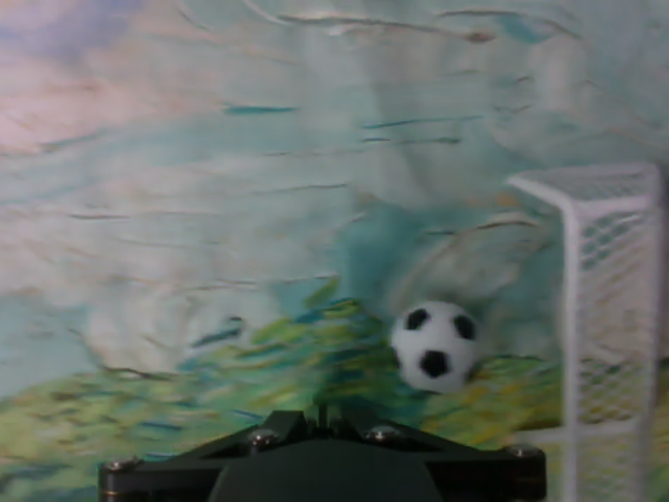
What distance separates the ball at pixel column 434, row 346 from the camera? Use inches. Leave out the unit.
8.7
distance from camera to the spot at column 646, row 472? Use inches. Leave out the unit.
10.6
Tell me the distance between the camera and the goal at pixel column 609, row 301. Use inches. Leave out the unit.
9.9
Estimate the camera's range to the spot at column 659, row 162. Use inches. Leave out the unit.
9.4
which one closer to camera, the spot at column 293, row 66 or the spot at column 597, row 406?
spot at column 293, row 66
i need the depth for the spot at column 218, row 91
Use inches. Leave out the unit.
9.0
